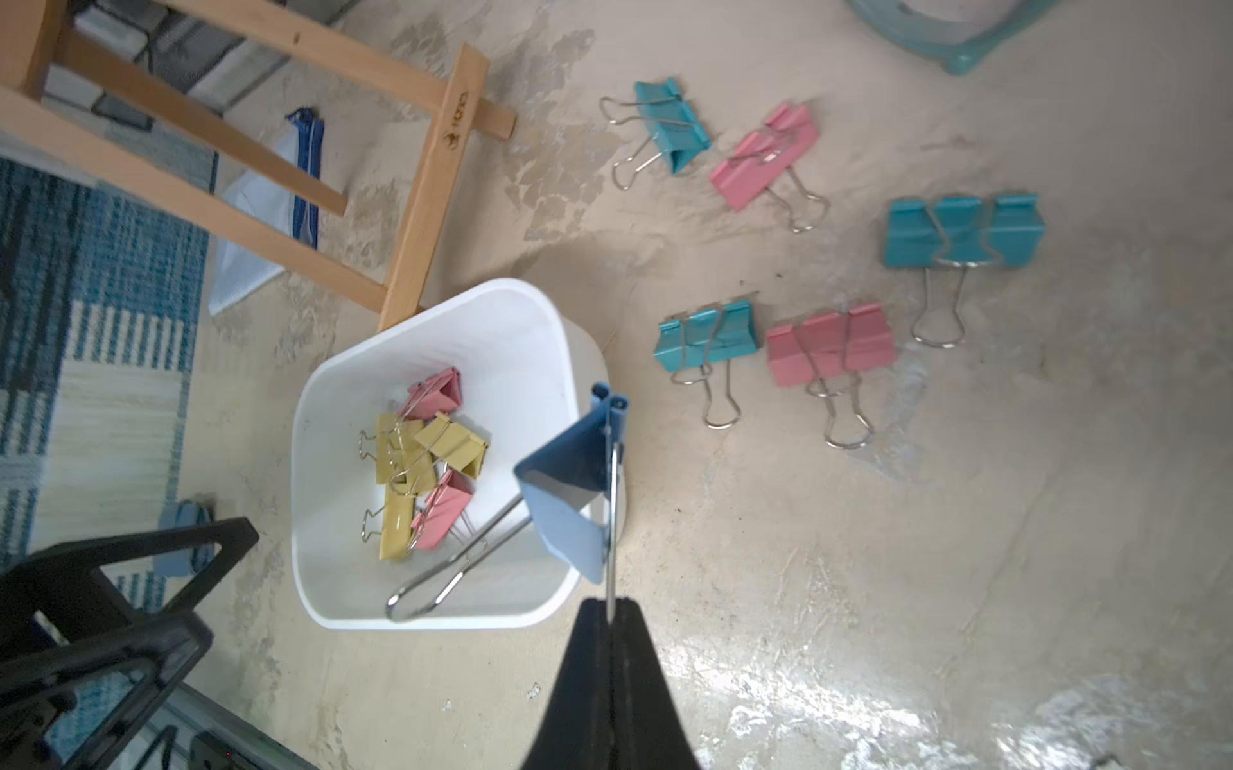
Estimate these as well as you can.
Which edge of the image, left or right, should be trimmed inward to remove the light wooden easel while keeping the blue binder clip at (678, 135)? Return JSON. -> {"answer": "left"}
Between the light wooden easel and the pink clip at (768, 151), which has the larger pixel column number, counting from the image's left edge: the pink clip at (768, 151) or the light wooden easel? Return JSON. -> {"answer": "the pink clip"}
